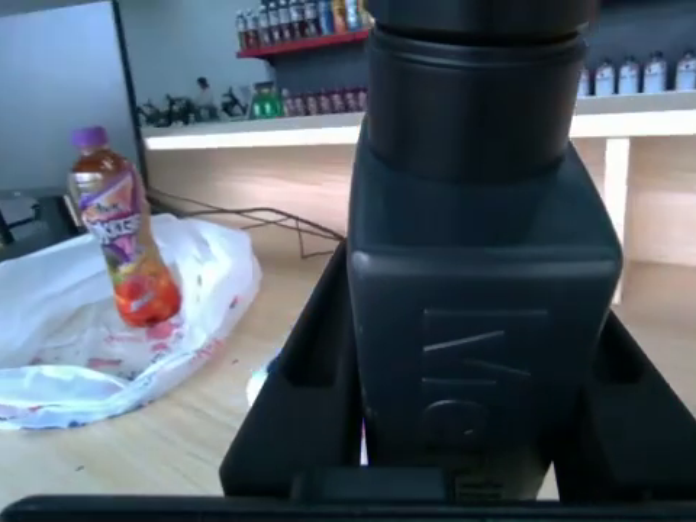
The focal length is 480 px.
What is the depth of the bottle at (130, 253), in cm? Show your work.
Physical size ≈ 21.9 cm
Edges: (85, 129), (156, 324)
Size in pixels = √((156 − 85)² + (324 − 129)²) = 208 px
Depth = focal length × physical size ÷ size in pixels = 480 × 21.9 ÷ 208 = 50.5 cm
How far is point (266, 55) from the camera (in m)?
2.49
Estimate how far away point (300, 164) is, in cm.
73.8
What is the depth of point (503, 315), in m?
0.07
